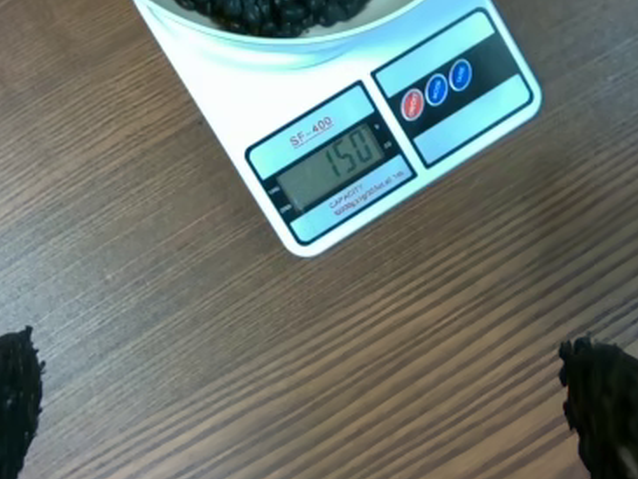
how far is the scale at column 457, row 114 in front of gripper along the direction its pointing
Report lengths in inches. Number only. 7.7
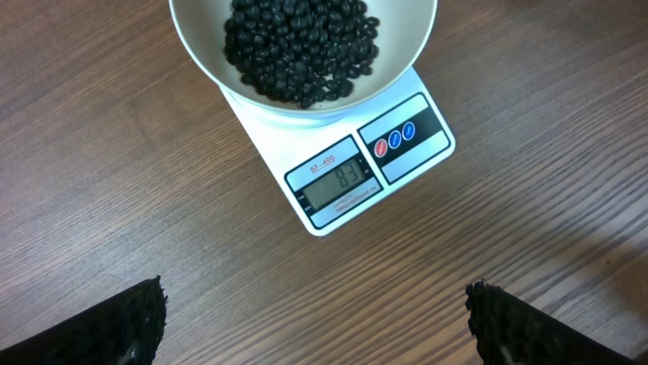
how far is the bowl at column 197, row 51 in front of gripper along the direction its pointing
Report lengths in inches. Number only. 5.9
